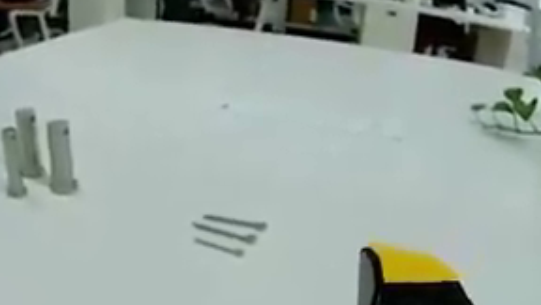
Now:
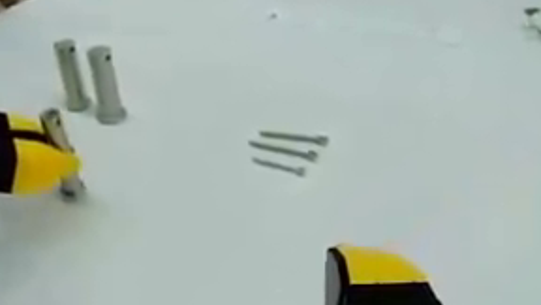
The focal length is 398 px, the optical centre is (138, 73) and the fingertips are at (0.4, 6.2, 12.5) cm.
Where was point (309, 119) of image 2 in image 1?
[250, 205]
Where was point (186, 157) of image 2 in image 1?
[132, 233]
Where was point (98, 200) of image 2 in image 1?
[45, 269]
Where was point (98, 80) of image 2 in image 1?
[54, 151]
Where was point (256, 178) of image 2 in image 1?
[197, 259]
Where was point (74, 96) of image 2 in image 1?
[29, 164]
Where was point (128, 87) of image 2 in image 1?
[81, 162]
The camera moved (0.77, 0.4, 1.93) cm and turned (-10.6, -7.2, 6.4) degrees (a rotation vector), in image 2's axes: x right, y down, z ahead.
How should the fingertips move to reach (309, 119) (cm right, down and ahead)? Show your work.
Same point in image 1: (250, 205)
Lens distortion: too large to triangulate
Depth by eye ≈ 29.9 cm
Right of the camera ≈ 13.7 cm
Down from the camera ≈ 3.7 cm
Offset = (right, down, depth) - fingertips = (13.7, 3.7, 29.9) - (0.4, 6.2, 12.5) = (13.3, -2.5, 17.4) cm
Between the fingers? no
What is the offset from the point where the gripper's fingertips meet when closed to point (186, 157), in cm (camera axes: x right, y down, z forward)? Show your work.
Same point in image 1: (132, 233)
Lens distortion: small
With the camera's turn undone = (132, 233) rotated by (10.6, 7.2, -6.4) degrees = (194, 151)
Parallax in x = 194 - 186 = 8 px, too small to triangulate
Depth by eye ≈ 28.4 cm
Right of the camera = (x - centre x) * depth / focal length = (186 - 138) * 28.4 / 398 = 3.4 cm
Down from the camera = (y - centre y) * depth / focal length = (157 - 73) * 28.4 / 398 = 6.0 cm
Offset = (right, down, depth) - fingertips = (3.4, 6.0, 28.4) - (0.4, 6.2, 12.5) = (3.0, -0.2, 15.9) cm
Between the fingers? no
